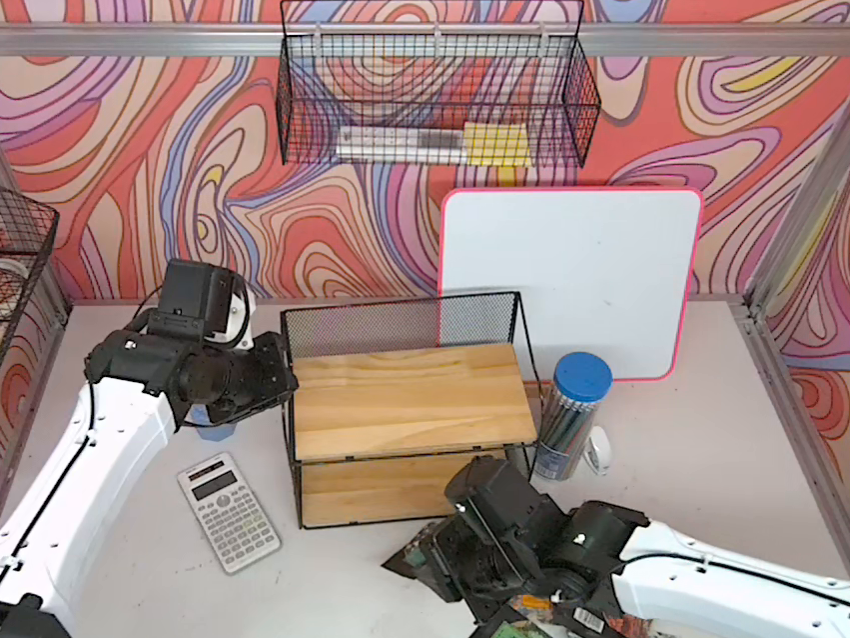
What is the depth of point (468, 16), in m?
0.921
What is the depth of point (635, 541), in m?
0.570
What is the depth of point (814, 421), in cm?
112.5
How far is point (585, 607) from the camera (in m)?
0.575
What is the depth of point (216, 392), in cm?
66.8
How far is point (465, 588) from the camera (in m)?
0.711
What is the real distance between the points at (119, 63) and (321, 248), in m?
0.394
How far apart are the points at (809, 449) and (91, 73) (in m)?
1.137
